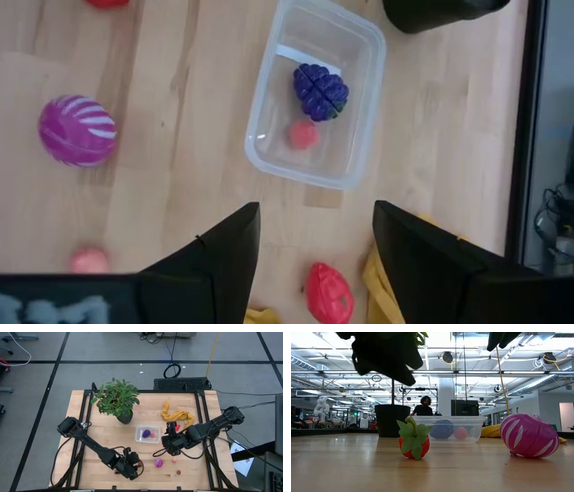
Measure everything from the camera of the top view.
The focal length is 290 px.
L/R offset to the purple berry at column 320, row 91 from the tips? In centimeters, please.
right by 2.2
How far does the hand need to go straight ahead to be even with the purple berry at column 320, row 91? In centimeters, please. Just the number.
19.7
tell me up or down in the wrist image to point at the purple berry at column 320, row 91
up
